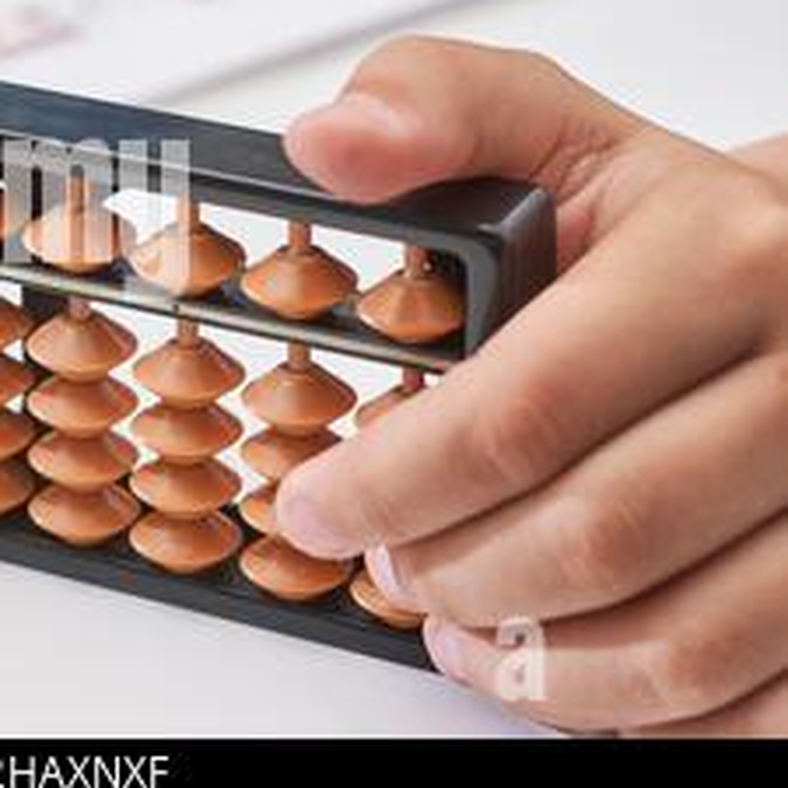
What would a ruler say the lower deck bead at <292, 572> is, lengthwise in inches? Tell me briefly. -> A ruler laid along the lower deck bead at <292, 572> would read about 0.6 in.
